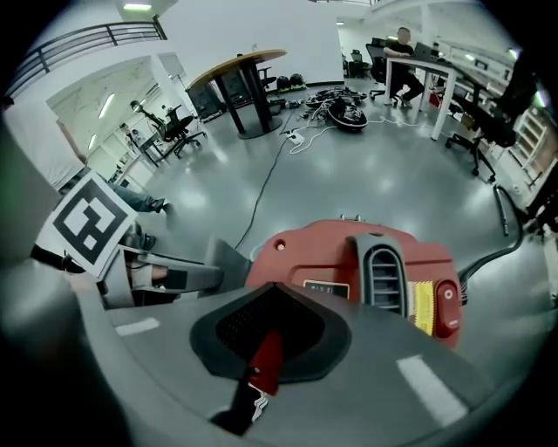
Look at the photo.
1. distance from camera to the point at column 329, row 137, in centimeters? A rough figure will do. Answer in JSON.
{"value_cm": 89}
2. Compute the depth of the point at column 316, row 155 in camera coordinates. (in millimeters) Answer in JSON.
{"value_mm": 804}
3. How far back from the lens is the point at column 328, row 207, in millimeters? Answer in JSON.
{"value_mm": 594}
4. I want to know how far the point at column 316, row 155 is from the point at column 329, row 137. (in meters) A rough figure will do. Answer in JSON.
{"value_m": 0.27}
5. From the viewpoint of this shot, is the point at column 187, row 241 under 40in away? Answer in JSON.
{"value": true}
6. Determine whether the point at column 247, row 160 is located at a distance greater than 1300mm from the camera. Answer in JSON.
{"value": false}
